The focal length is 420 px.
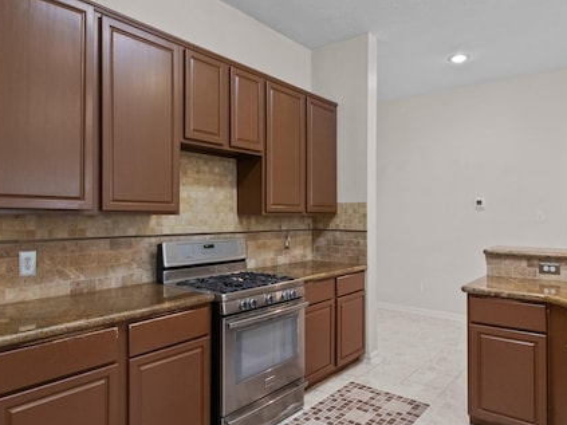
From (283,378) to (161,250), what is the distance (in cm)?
114

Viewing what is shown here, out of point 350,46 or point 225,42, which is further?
point 350,46

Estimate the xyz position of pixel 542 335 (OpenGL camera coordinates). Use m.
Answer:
(1.43, -0.69, -2.31)

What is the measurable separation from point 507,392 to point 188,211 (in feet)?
7.61

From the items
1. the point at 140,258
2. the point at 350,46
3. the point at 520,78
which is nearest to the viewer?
the point at 140,258

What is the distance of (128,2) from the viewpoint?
104 inches

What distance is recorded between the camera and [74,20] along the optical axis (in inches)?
80.8

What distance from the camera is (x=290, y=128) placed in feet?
11.2

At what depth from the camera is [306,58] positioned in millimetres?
4116

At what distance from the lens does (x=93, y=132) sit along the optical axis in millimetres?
2105

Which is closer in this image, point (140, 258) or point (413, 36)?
point (140, 258)

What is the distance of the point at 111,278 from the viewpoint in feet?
8.12

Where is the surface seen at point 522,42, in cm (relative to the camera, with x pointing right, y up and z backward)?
(217, 155, -393)

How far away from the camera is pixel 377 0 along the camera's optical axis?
3.21m

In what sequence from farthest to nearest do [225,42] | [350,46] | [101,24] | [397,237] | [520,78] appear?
[397,237] → [520,78] → [350,46] → [225,42] → [101,24]

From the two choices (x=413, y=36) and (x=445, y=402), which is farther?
(x=413, y=36)

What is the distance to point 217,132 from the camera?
2.78 meters

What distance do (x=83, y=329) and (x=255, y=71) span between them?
2115 mm

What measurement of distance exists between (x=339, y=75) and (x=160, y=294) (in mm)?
2674

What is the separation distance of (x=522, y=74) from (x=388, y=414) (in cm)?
404

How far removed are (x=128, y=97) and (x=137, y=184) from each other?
0.46 m

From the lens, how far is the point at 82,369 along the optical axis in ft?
5.62

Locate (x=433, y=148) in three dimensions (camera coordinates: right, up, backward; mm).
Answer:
(1926, 819, -5471)
